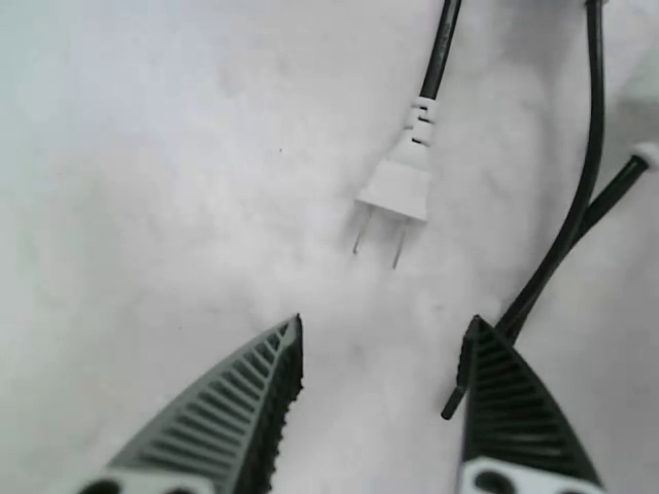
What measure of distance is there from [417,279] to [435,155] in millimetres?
36

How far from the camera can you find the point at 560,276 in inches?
5.08

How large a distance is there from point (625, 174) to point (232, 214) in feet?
0.363

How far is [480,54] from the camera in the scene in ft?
0.426

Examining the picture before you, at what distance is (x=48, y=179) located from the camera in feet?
0.517

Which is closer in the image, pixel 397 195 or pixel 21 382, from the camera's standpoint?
pixel 397 195

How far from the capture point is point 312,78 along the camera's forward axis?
0.456 feet

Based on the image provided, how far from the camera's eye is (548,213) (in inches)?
5.07

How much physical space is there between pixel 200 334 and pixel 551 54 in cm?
13.0

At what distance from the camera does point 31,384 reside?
16.3 cm

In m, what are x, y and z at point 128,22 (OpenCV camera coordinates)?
(-0.060, -0.070, 0.149)

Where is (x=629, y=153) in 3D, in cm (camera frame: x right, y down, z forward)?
(8.2, -2.3, 12.4)

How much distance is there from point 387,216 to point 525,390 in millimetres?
59

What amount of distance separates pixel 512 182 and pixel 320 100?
0.195ft

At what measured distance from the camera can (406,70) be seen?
0.135 metres

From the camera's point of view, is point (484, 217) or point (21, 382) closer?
point (484, 217)

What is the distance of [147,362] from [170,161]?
66 mm

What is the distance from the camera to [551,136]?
0.127 m

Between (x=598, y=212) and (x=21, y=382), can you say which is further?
(x=21, y=382)

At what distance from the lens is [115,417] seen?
0.515ft

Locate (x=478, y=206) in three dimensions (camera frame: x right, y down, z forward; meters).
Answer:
(0.045, -0.010, 0.132)
